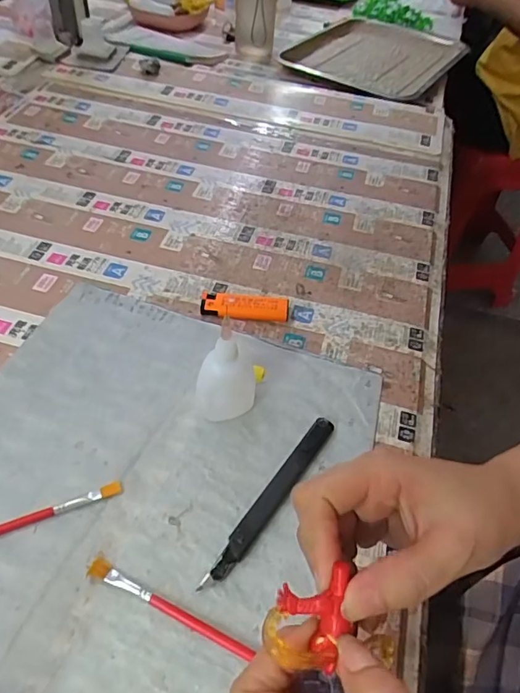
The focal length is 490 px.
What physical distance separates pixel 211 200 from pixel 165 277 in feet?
0.444

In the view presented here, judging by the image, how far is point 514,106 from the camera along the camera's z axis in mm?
1076

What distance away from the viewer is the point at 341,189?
1.932 ft

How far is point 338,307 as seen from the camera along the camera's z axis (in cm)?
46.7

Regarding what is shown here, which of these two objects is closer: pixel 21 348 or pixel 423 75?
pixel 21 348

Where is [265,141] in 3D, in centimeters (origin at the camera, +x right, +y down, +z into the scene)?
(0.8, -27.0, 65.0)

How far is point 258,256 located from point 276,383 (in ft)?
0.528

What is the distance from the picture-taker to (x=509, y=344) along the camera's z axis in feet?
4.575

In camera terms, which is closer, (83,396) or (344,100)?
(83,396)

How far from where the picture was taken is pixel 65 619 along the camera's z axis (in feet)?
0.955

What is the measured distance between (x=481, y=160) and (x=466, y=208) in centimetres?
11.2

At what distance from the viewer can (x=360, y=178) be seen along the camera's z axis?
60.5 centimetres

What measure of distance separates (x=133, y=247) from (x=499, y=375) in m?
1.133

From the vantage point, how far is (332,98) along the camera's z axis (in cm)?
71.8

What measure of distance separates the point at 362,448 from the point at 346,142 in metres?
0.450

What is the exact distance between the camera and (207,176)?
1.940 ft

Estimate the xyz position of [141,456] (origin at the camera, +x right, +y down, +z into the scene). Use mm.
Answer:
(-87, 81, 360)

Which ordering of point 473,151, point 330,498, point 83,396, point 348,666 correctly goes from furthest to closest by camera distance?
point 473,151
point 83,396
point 330,498
point 348,666

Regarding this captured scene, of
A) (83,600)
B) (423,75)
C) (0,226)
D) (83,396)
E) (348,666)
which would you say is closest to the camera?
(348,666)

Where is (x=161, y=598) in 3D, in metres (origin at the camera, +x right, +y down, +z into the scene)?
(-0.060, 0.153, 0.299)

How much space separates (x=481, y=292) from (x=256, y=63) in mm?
1019

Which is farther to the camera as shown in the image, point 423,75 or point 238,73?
point 423,75

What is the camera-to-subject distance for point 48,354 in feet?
1.370
